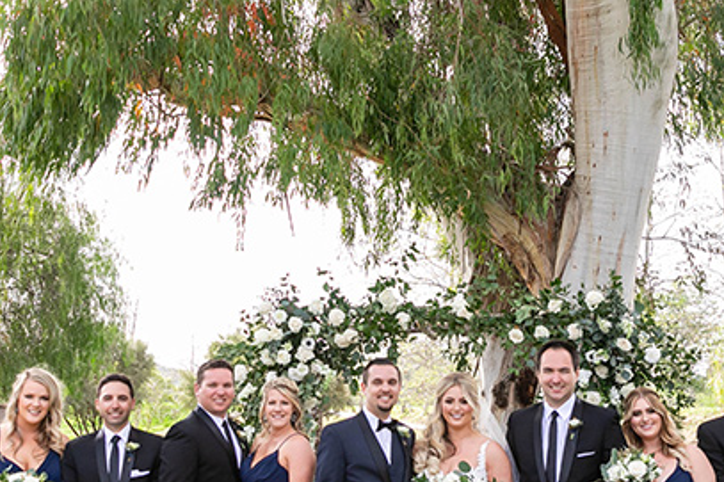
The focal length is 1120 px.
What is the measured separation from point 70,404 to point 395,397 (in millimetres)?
14578

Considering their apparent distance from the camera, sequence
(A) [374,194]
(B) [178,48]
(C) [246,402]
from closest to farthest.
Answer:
(C) [246,402] < (B) [178,48] < (A) [374,194]

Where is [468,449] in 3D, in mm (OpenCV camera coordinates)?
(519, 1011, 5378)

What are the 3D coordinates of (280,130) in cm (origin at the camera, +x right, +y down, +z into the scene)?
(-58, -78, 818)

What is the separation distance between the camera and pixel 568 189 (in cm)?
914

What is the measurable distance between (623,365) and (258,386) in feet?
7.09

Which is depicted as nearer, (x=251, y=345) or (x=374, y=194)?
(x=251, y=345)

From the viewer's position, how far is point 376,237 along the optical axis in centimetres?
995

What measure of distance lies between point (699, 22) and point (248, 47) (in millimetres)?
3651

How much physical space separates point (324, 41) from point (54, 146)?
6.61 feet

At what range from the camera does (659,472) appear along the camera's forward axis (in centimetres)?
503

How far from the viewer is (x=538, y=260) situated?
925 cm

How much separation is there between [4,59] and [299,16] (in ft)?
7.07

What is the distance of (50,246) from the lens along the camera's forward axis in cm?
1612

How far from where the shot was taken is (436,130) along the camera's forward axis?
8.27 meters

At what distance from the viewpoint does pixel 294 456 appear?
5416 mm

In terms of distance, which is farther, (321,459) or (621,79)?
(621,79)

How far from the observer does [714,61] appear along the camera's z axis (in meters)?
8.81

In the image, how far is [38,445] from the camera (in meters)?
5.65

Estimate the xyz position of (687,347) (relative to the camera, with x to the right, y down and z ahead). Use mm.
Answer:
(2013, 658, 6802)

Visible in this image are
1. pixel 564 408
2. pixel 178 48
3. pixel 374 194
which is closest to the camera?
pixel 564 408

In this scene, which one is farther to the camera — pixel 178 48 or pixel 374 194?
pixel 374 194

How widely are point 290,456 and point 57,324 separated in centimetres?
1141
